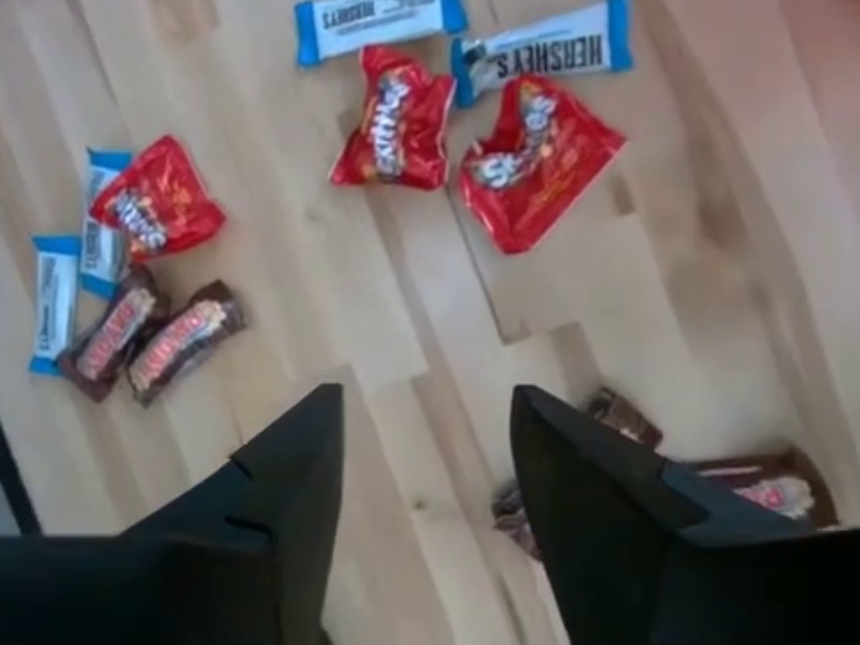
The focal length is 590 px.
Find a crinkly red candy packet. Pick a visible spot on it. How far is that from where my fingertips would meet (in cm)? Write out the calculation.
Where the fingertips would meet: at (444, 418), depth ≈ 10.9 cm
Crinkly red candy packet: at (153, 203), depth ≈ 34.7 cm
Forward = object depth − fingertip depth = 34.7 − 10.9 = 23.8 cm
Right of the fingertips ≈ -15.1 cm
Down from the fingertips ≈ -8.8 cm
Total distance = √(forward² + right² + down²) = √(23.8² + (-15.1)² + (-8.8)²) = 29.5 cm
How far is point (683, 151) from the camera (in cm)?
28.8
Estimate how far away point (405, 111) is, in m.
0.306
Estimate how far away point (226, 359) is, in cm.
36.9
